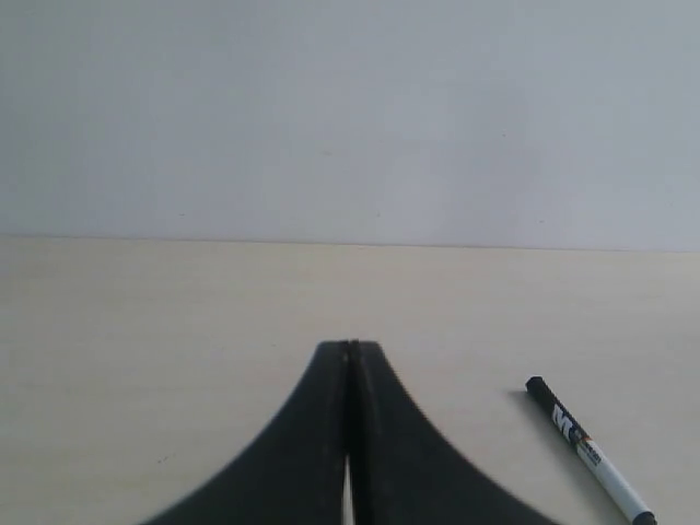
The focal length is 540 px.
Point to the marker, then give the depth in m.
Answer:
(588,448), 0.407 m

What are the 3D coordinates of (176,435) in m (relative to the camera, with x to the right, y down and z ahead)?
(-0.122, 0.141, 0.386)

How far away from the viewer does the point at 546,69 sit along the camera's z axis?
0.690m

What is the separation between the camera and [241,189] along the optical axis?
0.670m

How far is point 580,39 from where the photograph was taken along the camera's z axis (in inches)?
26.84

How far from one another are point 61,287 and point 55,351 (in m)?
0.114

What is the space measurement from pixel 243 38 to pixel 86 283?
30.9cm

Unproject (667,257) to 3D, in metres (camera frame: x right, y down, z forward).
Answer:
(0.493, 0.030, 0.840)

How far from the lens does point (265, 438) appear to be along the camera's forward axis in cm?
7.8

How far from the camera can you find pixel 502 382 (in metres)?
0.492

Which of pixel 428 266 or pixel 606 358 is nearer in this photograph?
pixel 606 358

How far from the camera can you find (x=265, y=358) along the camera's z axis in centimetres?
48.0

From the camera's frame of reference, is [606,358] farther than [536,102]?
No

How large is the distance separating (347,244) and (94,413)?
0.406m

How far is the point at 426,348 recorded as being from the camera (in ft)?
1.728

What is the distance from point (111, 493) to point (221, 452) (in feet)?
0.235

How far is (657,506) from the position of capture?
38.1 centimetres

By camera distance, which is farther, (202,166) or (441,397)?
(202,166)
